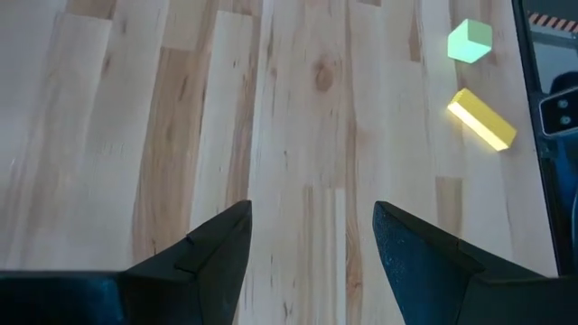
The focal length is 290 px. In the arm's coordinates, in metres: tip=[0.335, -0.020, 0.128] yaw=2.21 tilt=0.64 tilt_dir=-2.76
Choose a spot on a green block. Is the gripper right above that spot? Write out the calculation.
Green block: at (470, 36)
Spot straight below the gripper: (270, 232)
Error right in the image ≈ 0.207 m
Error up in the image ≈ 0.204 m
Image right, in the arm's axes = (cos(yaw), sin(yaw)) = (cos(2.21), sin(2.21)) = (-0.597, 0.803)
Image up, in the arm's axes = (-sin(yaw), cos(yaw)) = (-0.803, -0.597)
Move = error right · image right + error up · image up = 0.207 · (-0.597, 0.803) + 0.204 · (-0.803, -0.597) = (-0.287, 0.044) m
Goal = tip + move = (0.335, -0.020) + (-0.287, 0.044) = (0.048, 0.024) m
Length of the move = √((-0.287)² + 0.044²) = 0.290 m
Lined up (within 0.02 m)? 0.290 ≥ 0.02, so no
